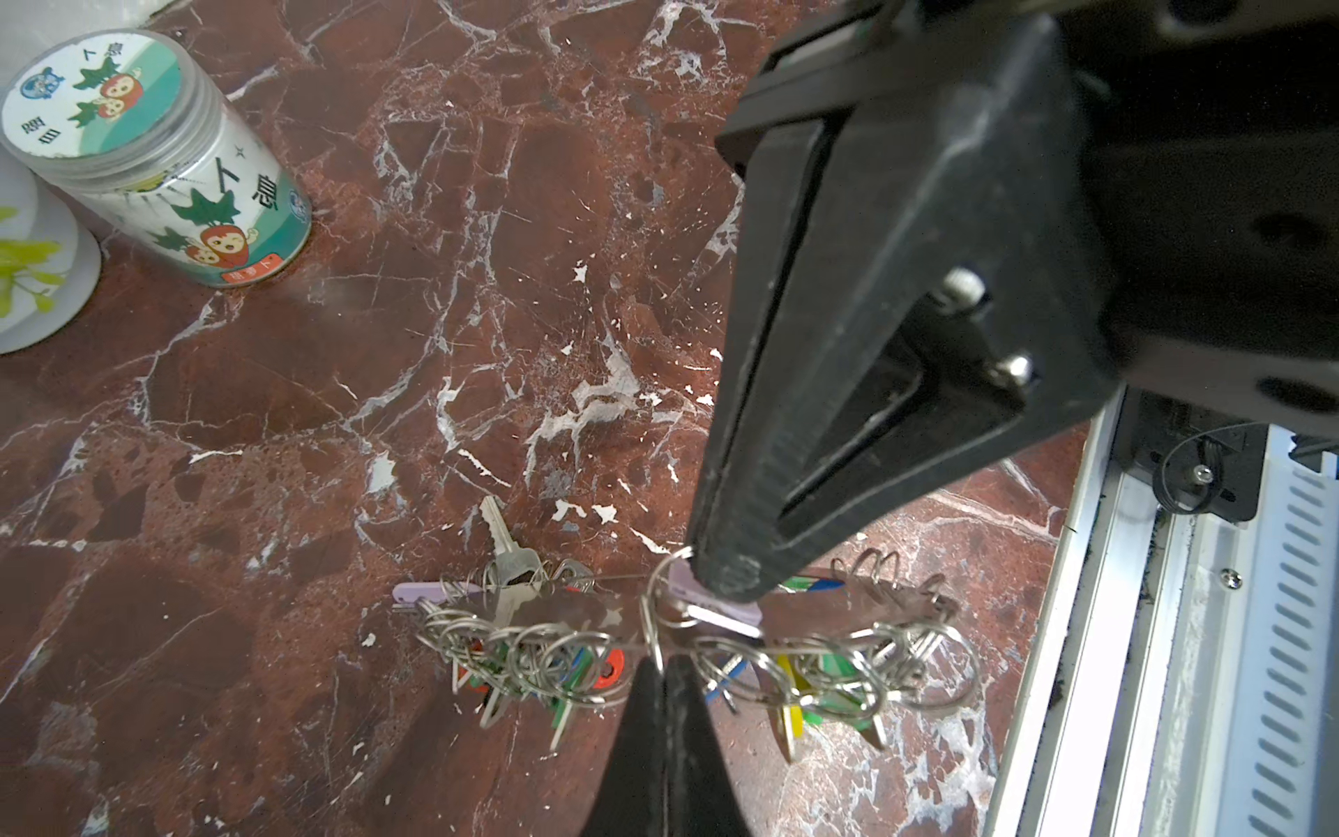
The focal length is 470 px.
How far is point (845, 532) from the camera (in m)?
0.093
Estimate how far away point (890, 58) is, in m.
0.067
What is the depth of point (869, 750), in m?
0.221
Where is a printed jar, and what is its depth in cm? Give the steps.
Pixel: (118, 120)
Edges: (115, 225), (212, 81)
Size in the image = √((212 − 115)² + (225 − 81)²) = 174 px
Actual size ≈ 8.3 cm
Depth = focal length × actual size / size in the image = 470 × 8.3 / 174 = 22.4 cm
